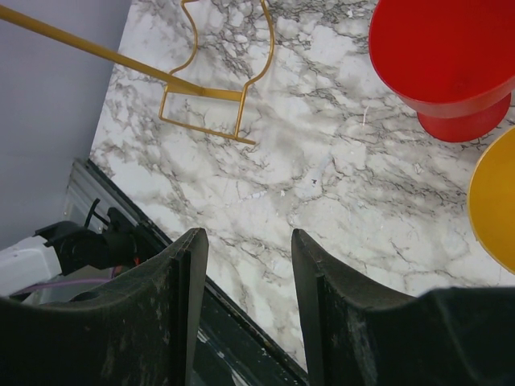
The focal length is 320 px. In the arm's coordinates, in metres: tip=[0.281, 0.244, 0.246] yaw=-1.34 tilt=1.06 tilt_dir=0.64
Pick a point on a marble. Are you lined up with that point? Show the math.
Marble: at (344, 166)
Spot straight below the gripper: (381, 223)
Gap right in the picture ≈ -0.038 m
Gap up in the picture ≈ 0.064 m
Picture right, in the arm's axes = (cos(yaw), sin(yaw)) = (cos(-1.34), sin(-1.34)) = (0.229, -0.973)
Picture up, in the arm's axes = (-sin(yaw), cos(yaw)) = (0.973, 0.229)
Move = gap right × picture right + gap up × picture up = -0.038 × (0.229, -0.973) + 0.064 × (0.973, 0.229) = (0.054, 0.052) m
Goal = tip + move = (0.281, 0.244) + (0.054, 0.052) = (0.335, 0.296) m
Distance to move = √(0.054² + 0.052²) = 0.075 m
Lined up (within 0.02 m)? 0.075 ≥ 0.02, so no
